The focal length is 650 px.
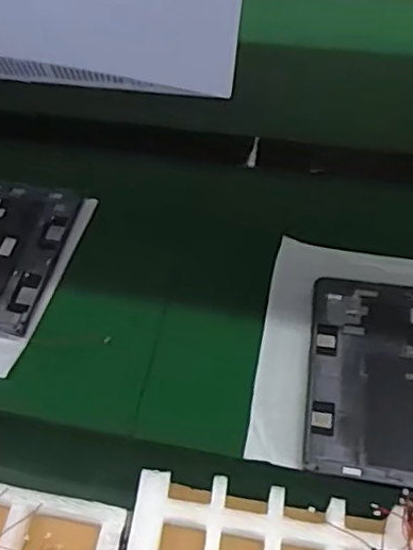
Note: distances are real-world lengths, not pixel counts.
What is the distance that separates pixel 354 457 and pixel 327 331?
0.339ft

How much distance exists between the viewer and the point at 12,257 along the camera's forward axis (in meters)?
0.547

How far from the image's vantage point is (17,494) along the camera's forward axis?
0.370m

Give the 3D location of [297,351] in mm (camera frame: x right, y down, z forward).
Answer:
(66, 58, 488)

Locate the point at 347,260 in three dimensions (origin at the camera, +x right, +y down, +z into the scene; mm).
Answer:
(111, -10, 540)

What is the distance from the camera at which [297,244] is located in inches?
21.49

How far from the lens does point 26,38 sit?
2.191ft

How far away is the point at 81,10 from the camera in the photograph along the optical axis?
2.114ft

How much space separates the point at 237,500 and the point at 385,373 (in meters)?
0.158

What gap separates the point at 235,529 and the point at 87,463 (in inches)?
4.27

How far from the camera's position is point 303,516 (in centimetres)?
37.8

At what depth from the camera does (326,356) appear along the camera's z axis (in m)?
0.488

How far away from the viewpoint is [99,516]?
1.205 ft

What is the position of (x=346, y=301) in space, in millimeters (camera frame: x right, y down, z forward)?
(107, 23, 522)

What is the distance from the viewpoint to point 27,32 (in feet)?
2.177
